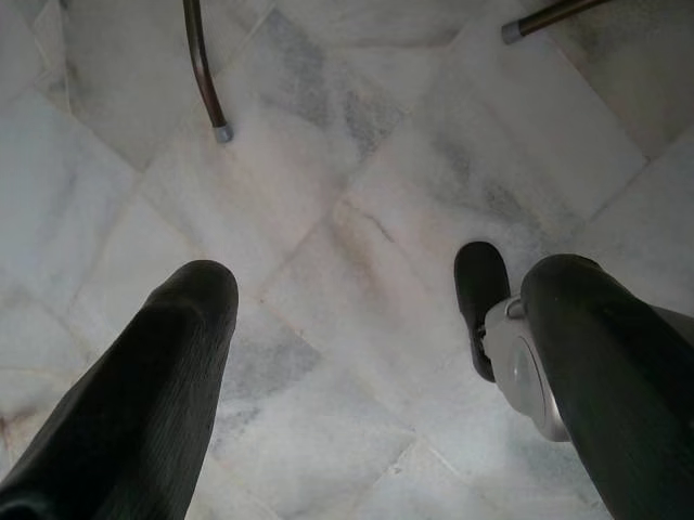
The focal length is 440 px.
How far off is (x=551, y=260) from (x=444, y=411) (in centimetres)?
56.0

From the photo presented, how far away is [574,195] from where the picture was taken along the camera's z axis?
1.912 ft

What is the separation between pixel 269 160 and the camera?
63.7 cm

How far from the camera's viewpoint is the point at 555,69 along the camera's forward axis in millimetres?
581

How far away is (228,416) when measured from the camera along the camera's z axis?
65.9 cm

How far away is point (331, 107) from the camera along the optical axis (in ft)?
2.043

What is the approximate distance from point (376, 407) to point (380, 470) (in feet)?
0.298

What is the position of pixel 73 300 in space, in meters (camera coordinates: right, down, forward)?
(-0.436, 0.067, 0.692)

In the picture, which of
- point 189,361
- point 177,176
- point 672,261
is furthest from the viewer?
point 177,176

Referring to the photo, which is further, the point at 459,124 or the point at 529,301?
the point at 459,124

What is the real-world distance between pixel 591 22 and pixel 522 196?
9.48 inches

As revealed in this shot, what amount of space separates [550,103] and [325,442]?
1.842ft

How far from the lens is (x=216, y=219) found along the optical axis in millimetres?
651

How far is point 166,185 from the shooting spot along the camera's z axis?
661mm

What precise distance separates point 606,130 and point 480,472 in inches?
19.29

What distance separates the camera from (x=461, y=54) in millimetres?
596

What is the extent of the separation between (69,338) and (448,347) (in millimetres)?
584

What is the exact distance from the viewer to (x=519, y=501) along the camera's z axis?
1.977ft

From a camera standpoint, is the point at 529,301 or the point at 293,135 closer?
the point at 529,301

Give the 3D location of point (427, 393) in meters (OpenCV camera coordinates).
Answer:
(0.107, 0.188, 0.614)

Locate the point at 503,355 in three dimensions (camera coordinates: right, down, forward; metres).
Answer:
(0.116, 0.074, 0.333)

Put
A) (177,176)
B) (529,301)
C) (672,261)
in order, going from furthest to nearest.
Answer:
(177,176), (672,261), (529,301)
